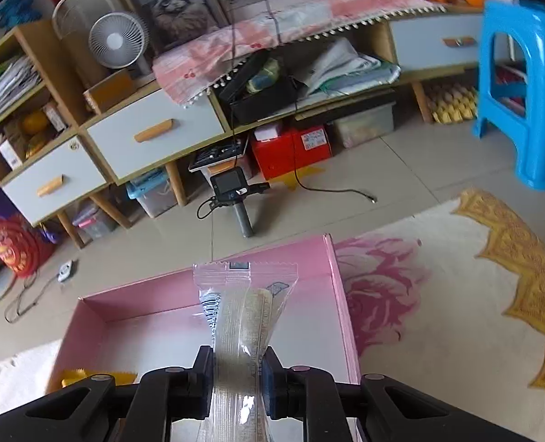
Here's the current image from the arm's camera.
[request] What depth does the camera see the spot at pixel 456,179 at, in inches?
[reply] approximately 31.5 inches
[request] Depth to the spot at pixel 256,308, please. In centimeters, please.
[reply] approximately 12.6 centimeters
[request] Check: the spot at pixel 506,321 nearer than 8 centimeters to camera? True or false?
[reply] false
